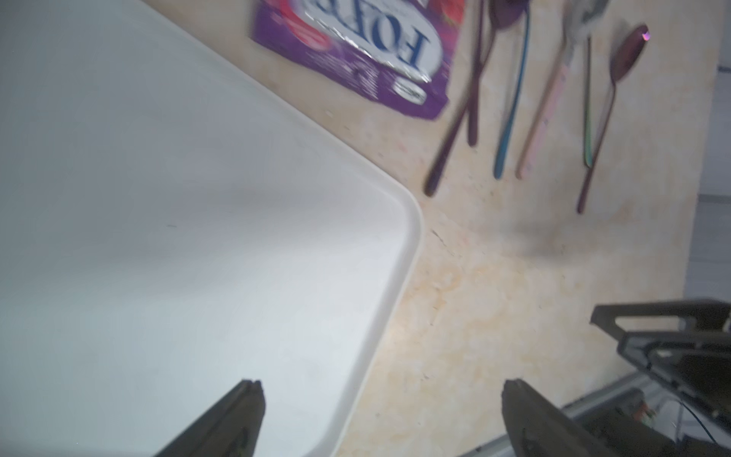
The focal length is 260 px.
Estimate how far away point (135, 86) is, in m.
0.13
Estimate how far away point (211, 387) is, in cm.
15.9
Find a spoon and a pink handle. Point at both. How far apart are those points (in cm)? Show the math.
Spoon: at (625, 58), depth ≈ 29.2 cm
Pink handle: at (557, 84), depth ≈ 26.0 cm
Difference in the image plane ≈ 11.2 cm
Depth difference = 29.2 - 26.0 = 3.2 cm
Distance = sqrt(difference in the image plane^2 + depth difference^2) = sqrt(11.2^2 + 3.2^2) = 11.6 cm
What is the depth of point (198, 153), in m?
0.14
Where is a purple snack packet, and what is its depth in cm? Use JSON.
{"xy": [382, 46], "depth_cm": 15.5}
